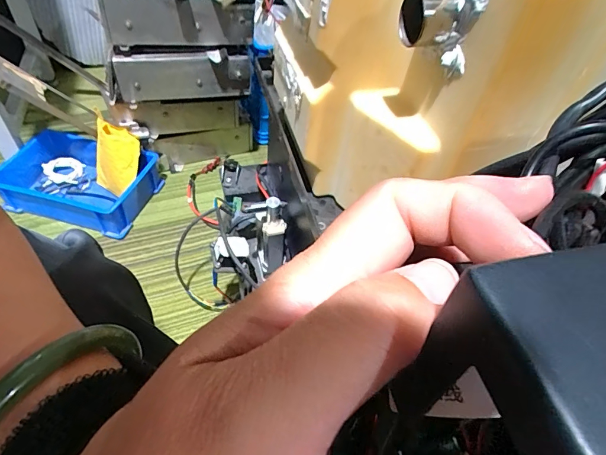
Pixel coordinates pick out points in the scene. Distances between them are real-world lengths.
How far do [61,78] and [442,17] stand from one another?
128.6 cm

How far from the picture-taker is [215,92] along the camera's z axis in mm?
805

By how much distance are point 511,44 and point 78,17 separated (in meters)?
1.364

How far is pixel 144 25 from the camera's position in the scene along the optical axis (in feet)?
2.256

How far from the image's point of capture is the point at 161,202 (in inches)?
34.88

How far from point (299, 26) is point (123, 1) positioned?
1.742 ft

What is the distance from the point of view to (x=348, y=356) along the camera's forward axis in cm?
6.6

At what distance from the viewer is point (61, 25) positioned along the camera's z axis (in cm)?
117.2

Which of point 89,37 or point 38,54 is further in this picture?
point 89,37

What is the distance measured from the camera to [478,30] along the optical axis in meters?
0.231

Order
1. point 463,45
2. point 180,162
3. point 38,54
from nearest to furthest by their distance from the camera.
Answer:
point 463,45, point 180,162, point 38,54

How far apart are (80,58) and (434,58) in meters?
1.339

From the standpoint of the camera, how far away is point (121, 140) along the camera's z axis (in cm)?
80.5

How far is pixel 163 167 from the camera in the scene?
0.957 m

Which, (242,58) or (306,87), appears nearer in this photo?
(306,87)

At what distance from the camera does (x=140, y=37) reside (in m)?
0.694

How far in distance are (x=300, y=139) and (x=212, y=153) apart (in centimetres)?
70.9

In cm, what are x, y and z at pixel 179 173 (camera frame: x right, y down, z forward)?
(-30.7, -13.2, 95.7)

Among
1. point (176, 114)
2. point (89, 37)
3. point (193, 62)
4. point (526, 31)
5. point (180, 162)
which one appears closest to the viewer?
point (526, 31)

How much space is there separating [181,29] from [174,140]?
0.883 ft

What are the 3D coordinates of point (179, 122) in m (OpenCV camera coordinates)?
(-0.279, -0.237, 0.877)

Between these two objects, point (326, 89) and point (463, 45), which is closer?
point (463, 45)

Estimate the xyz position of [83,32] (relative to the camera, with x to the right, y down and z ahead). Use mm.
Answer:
(-683, -604, 1204)
